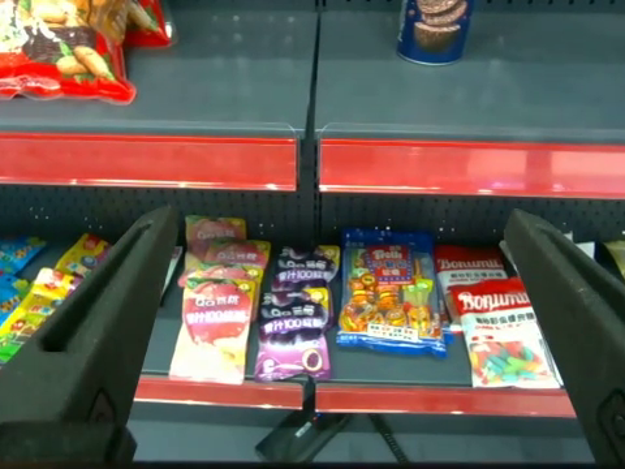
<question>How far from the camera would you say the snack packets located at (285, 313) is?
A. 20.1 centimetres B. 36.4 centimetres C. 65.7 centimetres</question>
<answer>C</answer>
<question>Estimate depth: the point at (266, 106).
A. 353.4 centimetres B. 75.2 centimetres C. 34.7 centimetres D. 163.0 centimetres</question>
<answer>C</answer>
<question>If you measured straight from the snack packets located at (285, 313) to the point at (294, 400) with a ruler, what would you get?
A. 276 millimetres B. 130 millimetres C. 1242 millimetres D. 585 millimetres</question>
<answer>B</answer>
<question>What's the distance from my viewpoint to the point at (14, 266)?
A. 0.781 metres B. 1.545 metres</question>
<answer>A</answer>
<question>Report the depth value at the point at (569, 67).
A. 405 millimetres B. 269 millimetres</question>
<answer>A</answer>
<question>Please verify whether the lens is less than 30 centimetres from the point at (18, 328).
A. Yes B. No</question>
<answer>B</answer>
